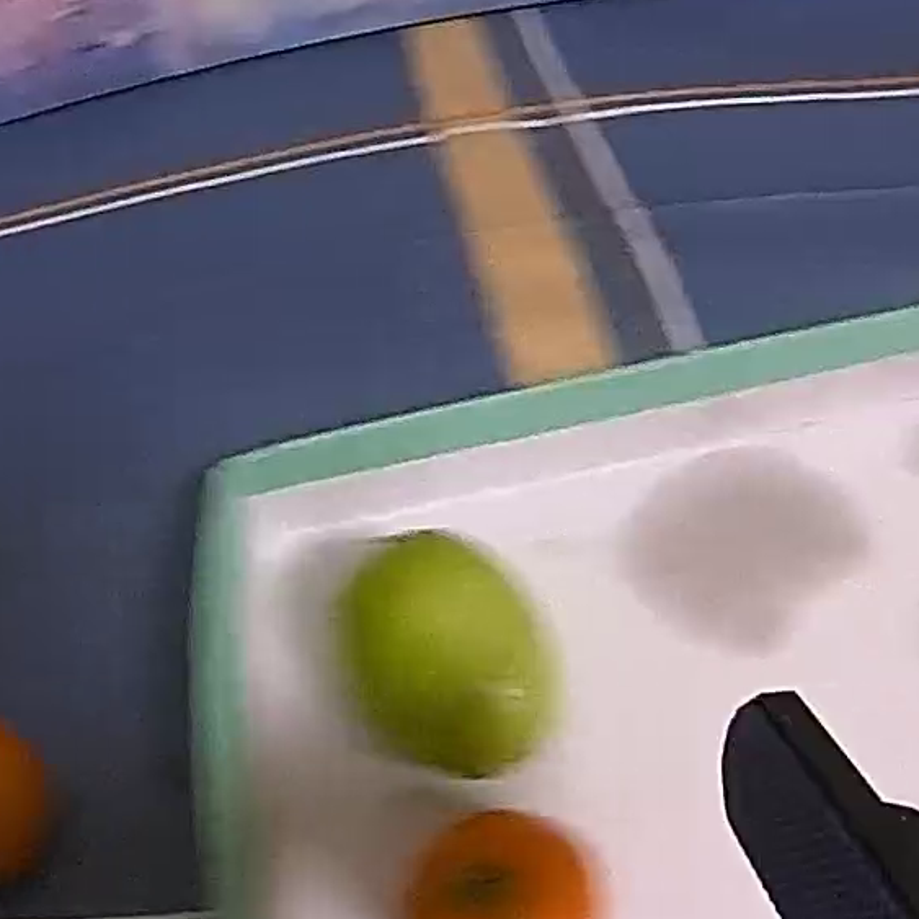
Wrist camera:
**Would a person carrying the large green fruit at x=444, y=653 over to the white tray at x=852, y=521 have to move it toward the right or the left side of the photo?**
right

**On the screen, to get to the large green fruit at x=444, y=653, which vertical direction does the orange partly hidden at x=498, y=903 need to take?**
up

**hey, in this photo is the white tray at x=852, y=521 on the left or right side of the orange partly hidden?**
right

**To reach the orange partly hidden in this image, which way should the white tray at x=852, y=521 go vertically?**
down

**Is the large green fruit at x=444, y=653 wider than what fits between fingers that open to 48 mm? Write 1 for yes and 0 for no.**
0

